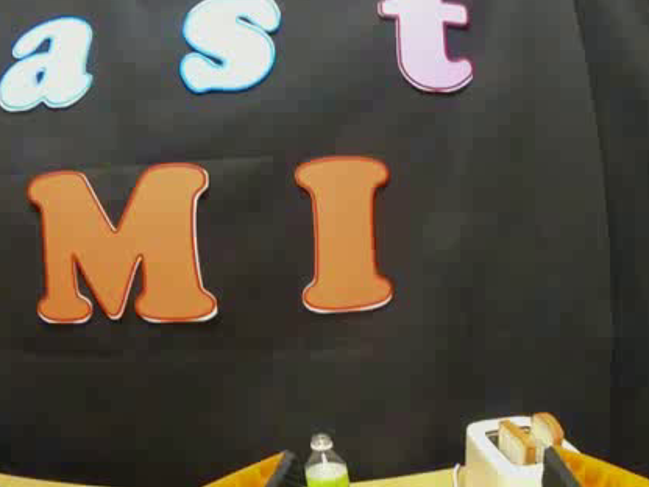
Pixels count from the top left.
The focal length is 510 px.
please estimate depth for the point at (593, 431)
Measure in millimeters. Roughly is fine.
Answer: Approx. 907 mm
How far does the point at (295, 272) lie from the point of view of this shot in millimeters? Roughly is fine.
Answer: Approx. 880 mm
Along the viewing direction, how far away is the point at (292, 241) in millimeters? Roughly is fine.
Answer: Approx. 880 mm
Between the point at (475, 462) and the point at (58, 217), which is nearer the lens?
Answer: The point at (475, 462)
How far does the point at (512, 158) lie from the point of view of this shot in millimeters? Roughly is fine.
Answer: Approx. 912 mm
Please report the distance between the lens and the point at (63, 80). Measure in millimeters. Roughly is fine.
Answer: Approx. 861 mm
